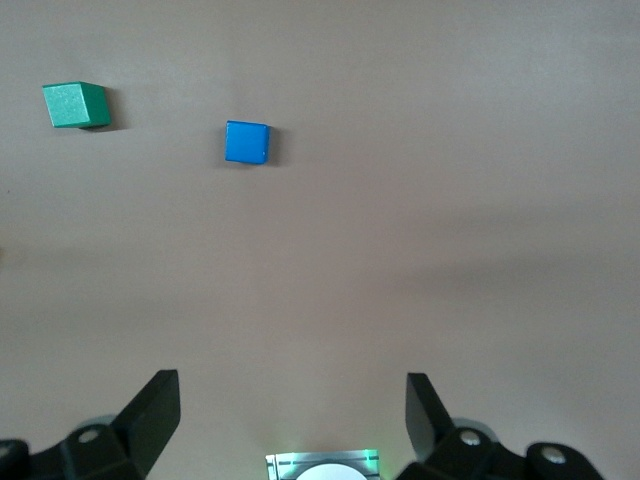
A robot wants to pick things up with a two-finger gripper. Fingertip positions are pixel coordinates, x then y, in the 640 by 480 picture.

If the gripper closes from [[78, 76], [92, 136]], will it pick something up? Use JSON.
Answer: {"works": true}

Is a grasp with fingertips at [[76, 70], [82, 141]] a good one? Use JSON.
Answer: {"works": true}

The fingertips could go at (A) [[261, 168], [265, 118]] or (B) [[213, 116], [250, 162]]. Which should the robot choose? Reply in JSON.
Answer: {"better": "A", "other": "finger_hits_object"}

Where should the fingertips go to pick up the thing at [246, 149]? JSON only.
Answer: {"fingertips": [[222, 139], [277, 145]]}

